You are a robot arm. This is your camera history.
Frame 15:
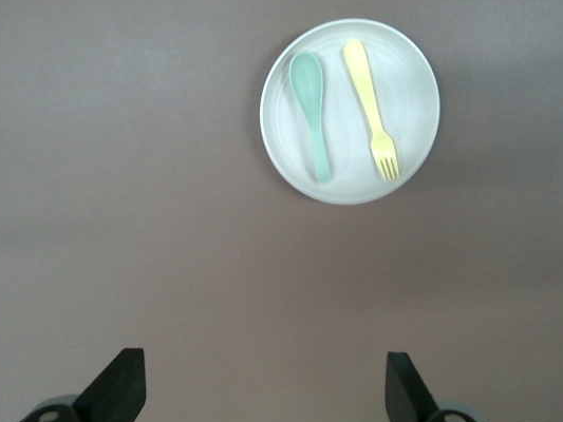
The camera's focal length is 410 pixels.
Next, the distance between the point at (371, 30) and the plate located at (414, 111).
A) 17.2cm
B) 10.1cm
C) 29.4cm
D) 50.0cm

B

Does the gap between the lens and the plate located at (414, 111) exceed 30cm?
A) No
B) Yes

B

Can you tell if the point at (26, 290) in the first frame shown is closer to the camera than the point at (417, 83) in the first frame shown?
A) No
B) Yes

A

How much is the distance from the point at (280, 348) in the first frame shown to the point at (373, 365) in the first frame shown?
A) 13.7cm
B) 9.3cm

A

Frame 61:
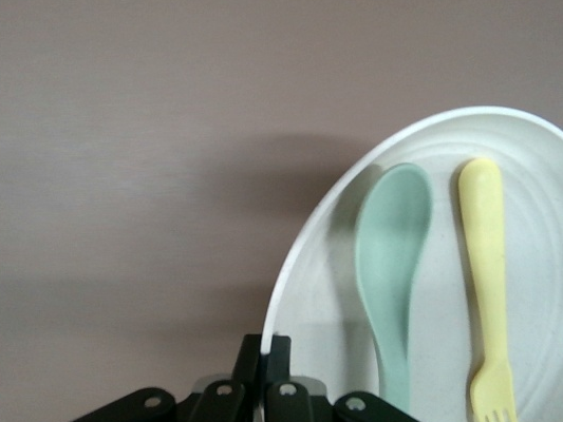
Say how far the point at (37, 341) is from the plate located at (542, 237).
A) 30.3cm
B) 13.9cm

A

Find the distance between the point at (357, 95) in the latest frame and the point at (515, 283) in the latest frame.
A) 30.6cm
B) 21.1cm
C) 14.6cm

C

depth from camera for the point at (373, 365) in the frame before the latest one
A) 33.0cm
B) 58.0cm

B

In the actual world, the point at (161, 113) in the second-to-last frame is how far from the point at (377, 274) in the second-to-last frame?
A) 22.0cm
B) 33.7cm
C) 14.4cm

B

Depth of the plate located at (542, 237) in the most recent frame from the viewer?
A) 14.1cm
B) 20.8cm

B

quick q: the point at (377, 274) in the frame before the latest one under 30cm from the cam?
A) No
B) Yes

A

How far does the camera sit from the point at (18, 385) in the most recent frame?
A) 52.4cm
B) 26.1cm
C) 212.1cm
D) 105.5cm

B

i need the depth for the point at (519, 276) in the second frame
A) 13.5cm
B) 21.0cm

B

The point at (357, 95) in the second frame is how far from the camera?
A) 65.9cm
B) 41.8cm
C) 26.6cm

C

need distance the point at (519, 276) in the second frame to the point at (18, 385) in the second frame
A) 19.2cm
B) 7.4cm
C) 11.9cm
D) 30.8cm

D

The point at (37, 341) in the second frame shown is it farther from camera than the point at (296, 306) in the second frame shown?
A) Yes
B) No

A

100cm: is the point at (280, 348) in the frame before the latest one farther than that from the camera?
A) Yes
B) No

B

